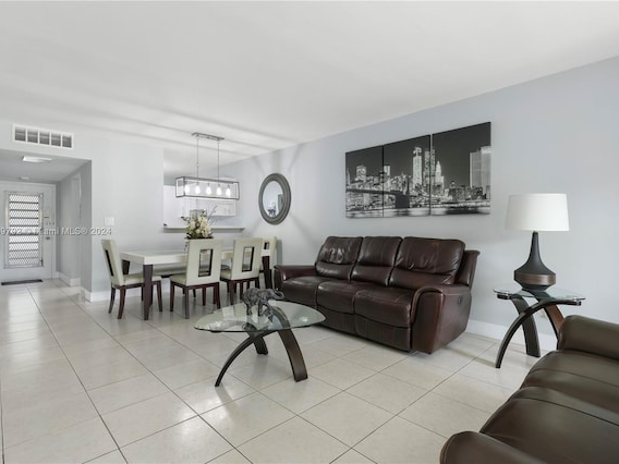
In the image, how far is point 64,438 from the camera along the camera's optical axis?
1821 millimetres

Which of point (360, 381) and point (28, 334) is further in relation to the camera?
point (28, 334)

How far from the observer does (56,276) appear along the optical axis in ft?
25.0

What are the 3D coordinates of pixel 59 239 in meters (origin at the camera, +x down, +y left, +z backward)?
(0.16, 5.46, -7.58)

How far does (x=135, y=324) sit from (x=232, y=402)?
2.31 meters

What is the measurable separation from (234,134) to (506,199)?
365 cm

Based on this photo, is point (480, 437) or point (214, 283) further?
point (214, 283)

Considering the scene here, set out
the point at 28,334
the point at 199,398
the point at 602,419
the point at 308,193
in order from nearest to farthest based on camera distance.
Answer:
the point at 602,419 < the point at 199,398 < the point at 28,334 < the point at 308,193

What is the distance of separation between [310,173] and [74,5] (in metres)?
3.59

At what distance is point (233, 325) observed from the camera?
2.41 metres

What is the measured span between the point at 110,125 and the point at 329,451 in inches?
181

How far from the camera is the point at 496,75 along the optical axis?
2.99m

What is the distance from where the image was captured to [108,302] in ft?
16.7

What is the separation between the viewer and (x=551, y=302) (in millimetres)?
2463

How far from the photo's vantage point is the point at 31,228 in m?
7.36

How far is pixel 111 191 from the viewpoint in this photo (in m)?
5.21

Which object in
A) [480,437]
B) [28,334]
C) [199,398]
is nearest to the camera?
[480,437]

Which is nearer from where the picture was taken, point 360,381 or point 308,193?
point 360,381

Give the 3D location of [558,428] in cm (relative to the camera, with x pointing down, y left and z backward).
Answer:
(64, -81, -107)

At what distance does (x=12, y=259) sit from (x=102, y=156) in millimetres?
3994

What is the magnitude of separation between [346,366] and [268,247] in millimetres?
3170

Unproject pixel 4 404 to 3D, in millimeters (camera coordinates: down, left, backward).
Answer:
(1075, 1891, -2165)

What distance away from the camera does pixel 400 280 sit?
11.6 ft
